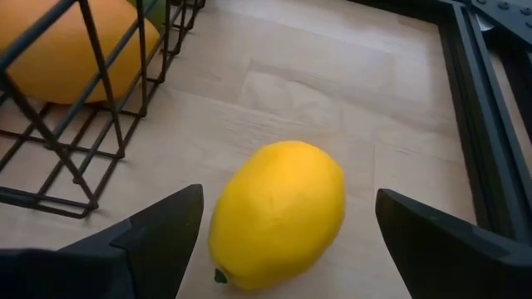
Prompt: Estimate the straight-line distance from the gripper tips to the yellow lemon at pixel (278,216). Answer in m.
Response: 0.017 metres

